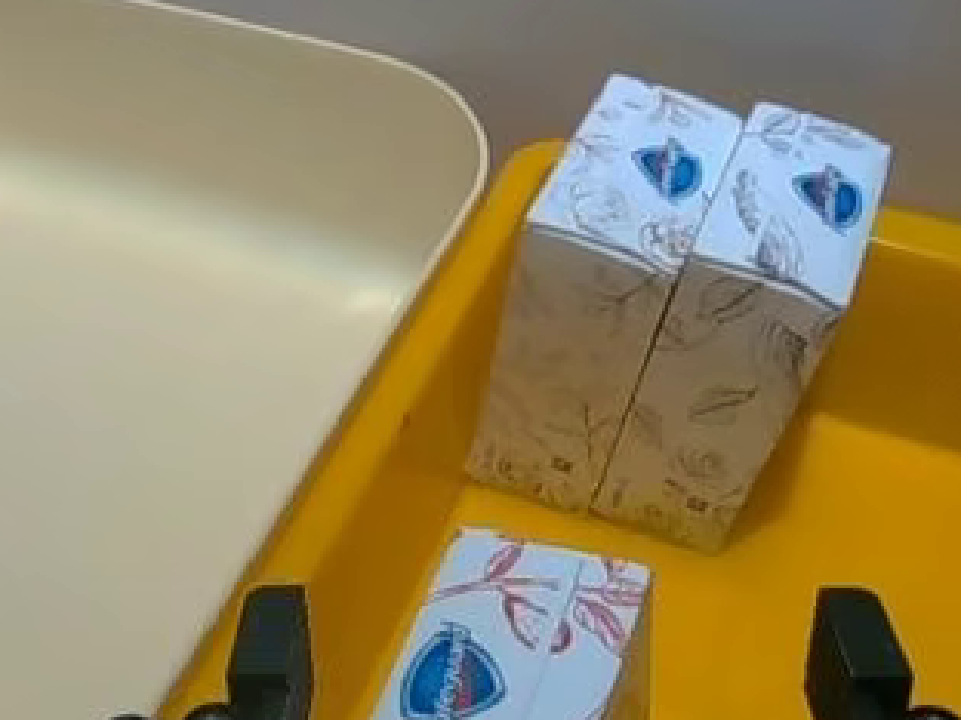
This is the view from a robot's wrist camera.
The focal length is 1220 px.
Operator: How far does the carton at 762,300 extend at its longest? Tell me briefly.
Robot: Approximately 111mm.
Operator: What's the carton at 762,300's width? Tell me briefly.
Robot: Roughly 34mm.
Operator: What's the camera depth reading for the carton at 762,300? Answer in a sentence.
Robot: The carton at 762,300 sits about 254mm away.
